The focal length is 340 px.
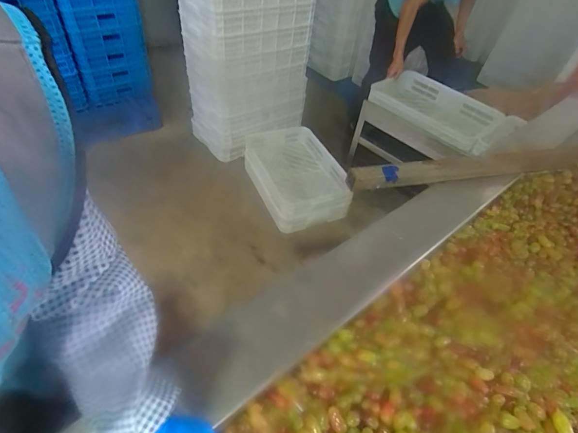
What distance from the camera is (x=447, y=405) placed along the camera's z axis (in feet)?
1.697

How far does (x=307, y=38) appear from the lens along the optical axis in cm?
216.8

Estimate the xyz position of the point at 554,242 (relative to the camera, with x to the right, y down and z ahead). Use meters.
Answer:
(0.599, 0.058, 0.773)

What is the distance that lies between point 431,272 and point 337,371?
288 millimetres

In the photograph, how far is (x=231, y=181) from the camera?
1957mm

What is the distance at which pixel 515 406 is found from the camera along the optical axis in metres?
0.523

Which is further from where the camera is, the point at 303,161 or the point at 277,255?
the point at 303,161

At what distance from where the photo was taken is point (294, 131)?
2.056m

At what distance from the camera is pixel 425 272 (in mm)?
680

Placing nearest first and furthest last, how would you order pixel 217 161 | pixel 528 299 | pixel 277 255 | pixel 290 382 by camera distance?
pixel 290 382 → pixel 528 299 → pixel 277 255 → pixel 217 161

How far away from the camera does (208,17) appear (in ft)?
5.408

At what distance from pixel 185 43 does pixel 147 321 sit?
1.839 meters

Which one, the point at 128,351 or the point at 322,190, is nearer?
the point at 128,351

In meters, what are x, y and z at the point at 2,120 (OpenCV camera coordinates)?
(-0.170, -0.057, 0.204)

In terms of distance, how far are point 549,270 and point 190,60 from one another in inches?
73.97

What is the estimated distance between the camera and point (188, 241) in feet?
5.630

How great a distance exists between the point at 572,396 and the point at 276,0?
76.63 inches

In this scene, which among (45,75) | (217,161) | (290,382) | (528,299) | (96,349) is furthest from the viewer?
(217,161)

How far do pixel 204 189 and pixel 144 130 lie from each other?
678 millimetres

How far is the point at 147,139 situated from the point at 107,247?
2039mm

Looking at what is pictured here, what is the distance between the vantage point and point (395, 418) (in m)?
0.495

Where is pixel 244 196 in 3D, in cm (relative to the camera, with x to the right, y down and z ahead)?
(-24.1, -11.0, 187.4)

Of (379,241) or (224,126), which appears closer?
(379,241)
